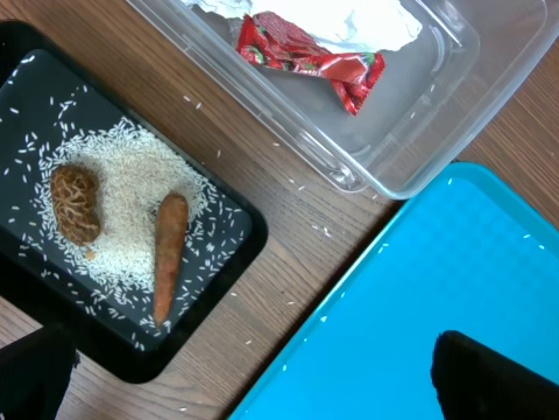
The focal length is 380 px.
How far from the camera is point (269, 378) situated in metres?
0.368

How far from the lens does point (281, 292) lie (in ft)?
1.199

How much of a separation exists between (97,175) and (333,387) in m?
0.305

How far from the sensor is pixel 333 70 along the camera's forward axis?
0.297 meters

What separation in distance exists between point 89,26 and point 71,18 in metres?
0.016

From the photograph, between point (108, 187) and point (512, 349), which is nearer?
point (108, 187)

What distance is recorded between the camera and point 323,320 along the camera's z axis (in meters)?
0.371

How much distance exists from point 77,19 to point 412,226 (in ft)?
1.164

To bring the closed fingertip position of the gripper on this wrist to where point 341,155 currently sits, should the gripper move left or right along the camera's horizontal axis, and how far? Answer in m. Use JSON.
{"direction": "right", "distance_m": 0.049}

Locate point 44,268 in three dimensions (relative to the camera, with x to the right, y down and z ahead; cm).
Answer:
(-21.2, 5.3, 32.6)

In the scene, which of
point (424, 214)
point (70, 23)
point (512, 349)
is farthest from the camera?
point (512, 349)

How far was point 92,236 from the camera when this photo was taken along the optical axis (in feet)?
1.028

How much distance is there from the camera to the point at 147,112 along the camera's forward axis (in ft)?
1.070

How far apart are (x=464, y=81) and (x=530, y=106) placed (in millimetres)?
82

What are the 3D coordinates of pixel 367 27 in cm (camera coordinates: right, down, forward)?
(7.6, -15.8, 33.3)

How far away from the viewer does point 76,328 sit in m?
0.326

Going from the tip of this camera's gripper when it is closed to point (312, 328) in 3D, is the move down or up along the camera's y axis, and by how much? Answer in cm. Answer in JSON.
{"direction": "down", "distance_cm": 8.1}

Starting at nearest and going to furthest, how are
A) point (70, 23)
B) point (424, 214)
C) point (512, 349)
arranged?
point (70, 23) → point (424, 214) → point (512, 349)

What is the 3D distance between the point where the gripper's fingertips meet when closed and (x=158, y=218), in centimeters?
24.6

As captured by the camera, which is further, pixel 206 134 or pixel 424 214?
pixel 424 214

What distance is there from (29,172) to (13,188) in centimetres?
2.1

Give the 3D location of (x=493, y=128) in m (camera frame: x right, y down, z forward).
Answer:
(0.206, -0.078, 0.379)

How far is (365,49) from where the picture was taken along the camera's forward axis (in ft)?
1.095

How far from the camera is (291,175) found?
35.4 centimetres

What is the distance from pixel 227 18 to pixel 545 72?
308 millimetres

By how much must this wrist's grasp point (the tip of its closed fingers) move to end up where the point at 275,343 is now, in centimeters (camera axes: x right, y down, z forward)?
(0.3, 9.7, 27.6)

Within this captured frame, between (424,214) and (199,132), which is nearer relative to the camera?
(199,132)
